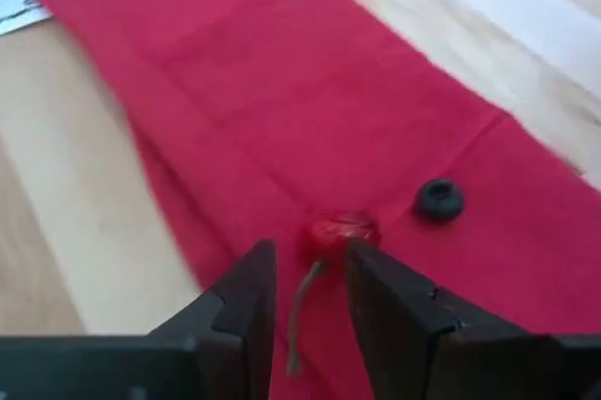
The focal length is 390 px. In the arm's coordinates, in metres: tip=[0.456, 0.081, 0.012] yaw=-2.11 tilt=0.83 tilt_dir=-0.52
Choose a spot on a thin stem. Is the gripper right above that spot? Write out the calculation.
Thin stem: at (318, 265)
Spot straight below the gripper: (307, 267)
Offset right in the image ≈ 0.003 m
Offset up in the image ≈ 0.001 m
Image right, in the arm's axes = (cos(yaw), sin(yaw)) = (cos(-2.11), sin(-2.11)) = (-0.513, -0.858)
Image up, in the arm's axes = (-sin(yaw), cos(yaw)) = (0.858, -0.513)
Move = offset right × image right + offset up × image up = 0.003 × (-0.513, -0.858) + 0.001 × (0.858, -0.513) = (-0.001, -0.003) m
Goal = tip + move = (0.456, 0.081) + (-0.001, -0.003) = (0.455, 0.078) m
Distance to move = √((-0.001)² + (-0.003)²) = 0.003 m
Lined up (within 0.02 m)? 0.003 < 0.02, so yes
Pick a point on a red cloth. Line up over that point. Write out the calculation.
Red cloth: at (300, 120)
Spot straight below the gripper: (307, 267)
Offset right in the image ≈ -0.001 m
Offset up in the image ≈ 0.060 m
Image right, in the arm's axes = (cos(yaw), sin(yaw)) = (cos(-2.11), sin(-2.11)) = (-0.513, -0.858)
Image up, in the arm's axes = (-sin(yaw), cos(yaw)) = (0.858, -0.513)
Move = offset right × image right + offset up × image up = -0.001 × (-0.513, -0.858) + 0.060 × (0.858, -0.513) = (0.052, -0.030) m
Goal = tip + move = (0.456, 0.081) + (0.052, -0.030) = (0.508, 0.051) m
Distance to move = √(0.052² + (-0.030)²) = 0.060 m
Lined up before moving (within 0.02 m)? 0.060 ≥ 0.02, so no
